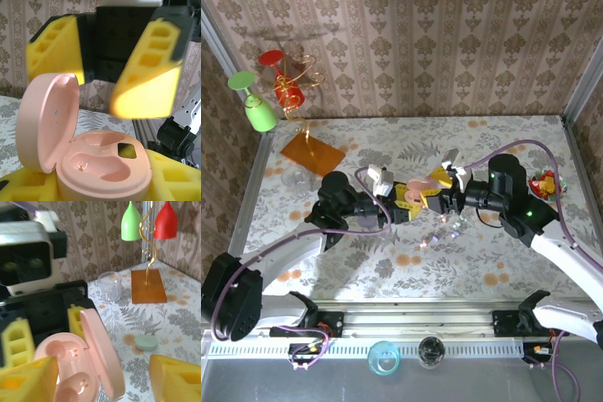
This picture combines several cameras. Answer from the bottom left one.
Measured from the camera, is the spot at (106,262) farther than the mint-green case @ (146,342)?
Yep
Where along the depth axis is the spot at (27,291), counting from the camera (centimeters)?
16.3 cm
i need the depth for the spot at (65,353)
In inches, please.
4.9 in
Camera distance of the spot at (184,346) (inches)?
17.1 in
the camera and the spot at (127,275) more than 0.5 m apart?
Yep
